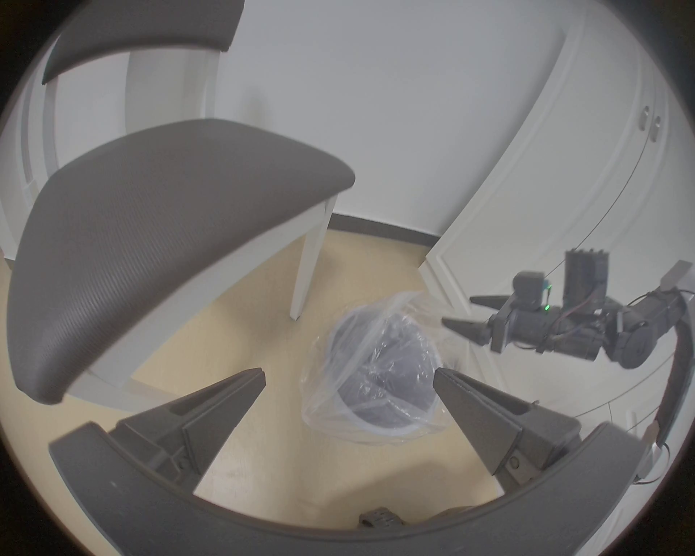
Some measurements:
<question>What depth does the camera see the point at [486, 204] at? Report lengths in inches. Just the number.</question>
<answer>21.8</answer>
<question>What depth does the camera see the point at [215, 304] at? Report lengths in inches. Just the number.</question>
<answer>18.4</answer>
<question>What depth does the camera see the point at [477, 271] at? Report lengths in inches. Just the number.</question>
<answer>23.2</answer>
